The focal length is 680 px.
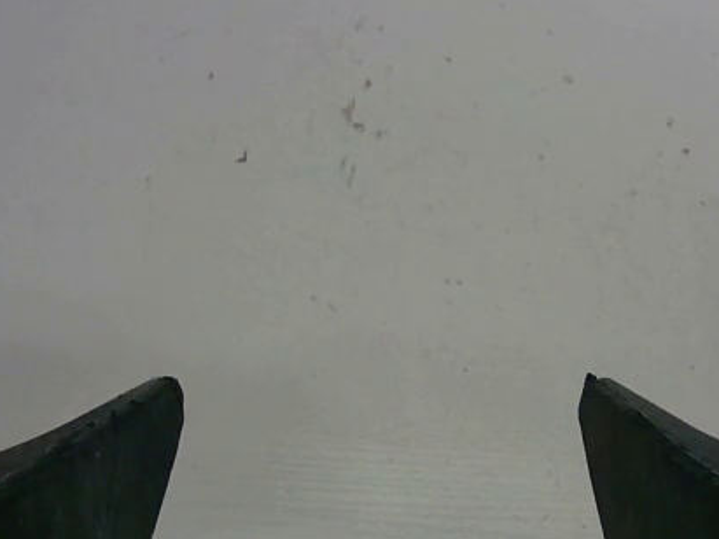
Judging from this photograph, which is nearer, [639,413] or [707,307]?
[639,413]

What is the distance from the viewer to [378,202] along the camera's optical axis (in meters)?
0.451

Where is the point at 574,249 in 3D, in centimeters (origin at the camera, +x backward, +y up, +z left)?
(-46.4, 1.4, -14.9)

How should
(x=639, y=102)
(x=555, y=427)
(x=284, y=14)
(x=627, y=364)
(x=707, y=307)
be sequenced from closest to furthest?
(x=555, y=427) → (x=627, y=364) → (x=707, y=307) → (x=284, y=14) → (x=639, y=102)

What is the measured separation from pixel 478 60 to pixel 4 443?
402mm

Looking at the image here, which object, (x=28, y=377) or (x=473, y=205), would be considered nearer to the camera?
(x=28, y=377)

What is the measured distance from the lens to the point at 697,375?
44.1 cm

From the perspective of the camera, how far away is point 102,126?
436mm

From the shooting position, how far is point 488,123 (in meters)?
0.497

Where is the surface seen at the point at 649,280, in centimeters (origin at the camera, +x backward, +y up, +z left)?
(-46.6, -0.8, -20.5)

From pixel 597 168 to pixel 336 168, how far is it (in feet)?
0.644

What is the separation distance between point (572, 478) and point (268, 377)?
19.1 centimetres

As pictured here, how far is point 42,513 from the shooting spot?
96mm

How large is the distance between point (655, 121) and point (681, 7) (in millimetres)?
141

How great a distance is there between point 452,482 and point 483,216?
18.0 centimetres

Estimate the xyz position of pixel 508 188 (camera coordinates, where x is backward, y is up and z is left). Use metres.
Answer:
(-0.475, 0.057, -0.104)

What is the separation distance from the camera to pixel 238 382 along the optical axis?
384mm

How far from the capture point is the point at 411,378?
403 mm

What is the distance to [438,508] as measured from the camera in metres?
0.373

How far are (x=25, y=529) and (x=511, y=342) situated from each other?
36.3cm

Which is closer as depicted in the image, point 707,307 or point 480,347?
point 480,347

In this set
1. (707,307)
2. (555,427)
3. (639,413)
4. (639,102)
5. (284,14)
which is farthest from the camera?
(639,102)

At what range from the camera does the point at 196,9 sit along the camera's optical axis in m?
0.488
